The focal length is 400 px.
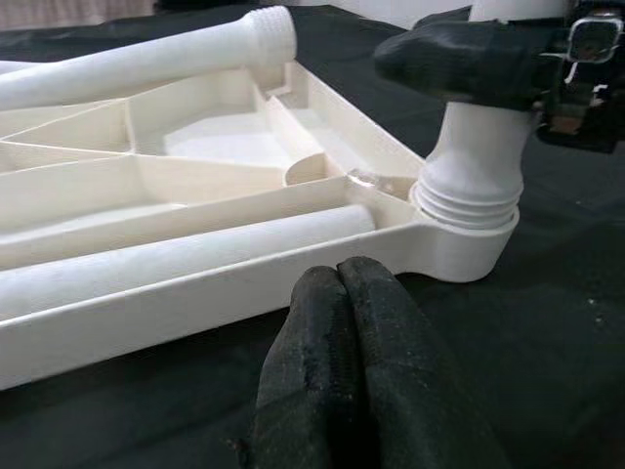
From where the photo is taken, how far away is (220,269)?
0.526 feet

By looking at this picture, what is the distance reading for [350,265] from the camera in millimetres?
91

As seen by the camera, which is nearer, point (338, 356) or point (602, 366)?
point (338, 356)

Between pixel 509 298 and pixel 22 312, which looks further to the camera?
pixel 509 298

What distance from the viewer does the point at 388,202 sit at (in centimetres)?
21.1

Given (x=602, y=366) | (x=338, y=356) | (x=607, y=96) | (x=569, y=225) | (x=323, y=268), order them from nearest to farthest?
(x=338, y=356) → (x=323, y=268) → (x=607, y=96) → (x=602, y=366) → (x=569, y=225)

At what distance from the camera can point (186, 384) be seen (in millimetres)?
166

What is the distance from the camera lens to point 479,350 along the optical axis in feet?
0.577

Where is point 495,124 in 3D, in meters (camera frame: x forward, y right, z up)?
(0.163, 0.076, 0.045)

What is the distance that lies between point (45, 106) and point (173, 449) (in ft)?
0.975

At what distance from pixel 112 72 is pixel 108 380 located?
0.878ft

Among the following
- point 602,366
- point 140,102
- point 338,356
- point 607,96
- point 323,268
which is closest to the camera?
point 338,356

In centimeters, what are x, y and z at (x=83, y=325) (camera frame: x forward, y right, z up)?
(15.1, -8.5, -3.5)

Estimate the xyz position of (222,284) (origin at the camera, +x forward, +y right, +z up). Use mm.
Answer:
(164, -36, -21)

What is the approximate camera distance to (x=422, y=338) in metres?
0.065

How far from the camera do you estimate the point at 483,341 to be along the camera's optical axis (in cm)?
17.9

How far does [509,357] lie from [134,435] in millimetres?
156

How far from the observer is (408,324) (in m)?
0.067

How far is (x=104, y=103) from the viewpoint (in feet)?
1.040

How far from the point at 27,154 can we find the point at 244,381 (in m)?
0.208

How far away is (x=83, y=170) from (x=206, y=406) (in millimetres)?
160

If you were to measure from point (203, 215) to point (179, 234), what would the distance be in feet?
0.050

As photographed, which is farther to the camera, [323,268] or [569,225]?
[569,225]
